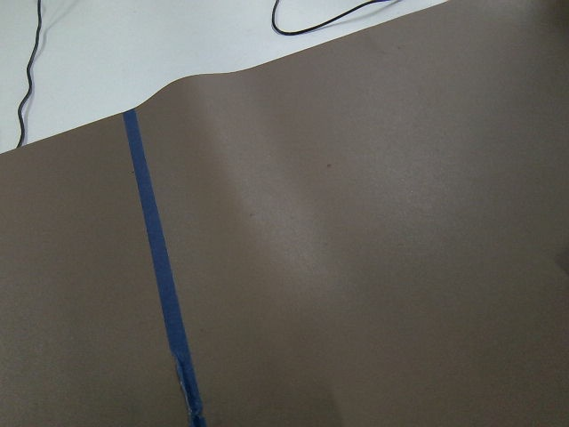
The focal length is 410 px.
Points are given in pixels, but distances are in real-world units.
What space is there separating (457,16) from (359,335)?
27.3 centimetres

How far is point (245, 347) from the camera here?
222mm

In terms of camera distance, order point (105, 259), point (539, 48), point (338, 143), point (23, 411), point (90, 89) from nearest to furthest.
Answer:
point (23, 411) < point (105, 259) < point (338, 143) < point (539, 48) < point (90, 89)

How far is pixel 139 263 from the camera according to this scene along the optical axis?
0.256 metres

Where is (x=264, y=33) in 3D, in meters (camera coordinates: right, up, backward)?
(-0.026, 0.232, -0.526)

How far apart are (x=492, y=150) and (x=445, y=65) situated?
8.5 cm

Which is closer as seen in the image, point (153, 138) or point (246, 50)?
point (153, 138)

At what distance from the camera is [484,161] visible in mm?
262

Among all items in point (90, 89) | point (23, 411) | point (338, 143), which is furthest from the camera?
point (90, 89)

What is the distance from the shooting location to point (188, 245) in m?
0.258

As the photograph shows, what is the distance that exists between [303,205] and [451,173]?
9.5 centimetres

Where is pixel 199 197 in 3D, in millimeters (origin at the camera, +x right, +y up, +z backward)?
(-57, 13, -276)

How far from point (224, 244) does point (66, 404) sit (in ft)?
0.393

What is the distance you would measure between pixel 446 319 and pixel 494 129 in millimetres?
137

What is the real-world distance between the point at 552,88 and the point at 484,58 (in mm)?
52

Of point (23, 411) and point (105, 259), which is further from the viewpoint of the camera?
point (105, 259)

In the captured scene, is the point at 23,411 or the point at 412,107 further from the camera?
the point at 412,107

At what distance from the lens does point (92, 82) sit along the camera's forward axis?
51.6 centimetres

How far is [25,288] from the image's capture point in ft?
0.843

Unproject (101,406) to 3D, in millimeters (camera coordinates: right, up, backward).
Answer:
(-96, -100, -215)

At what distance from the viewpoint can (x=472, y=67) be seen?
12.02 inches

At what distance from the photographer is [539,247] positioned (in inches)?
8.96

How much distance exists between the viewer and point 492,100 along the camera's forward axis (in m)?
0.287
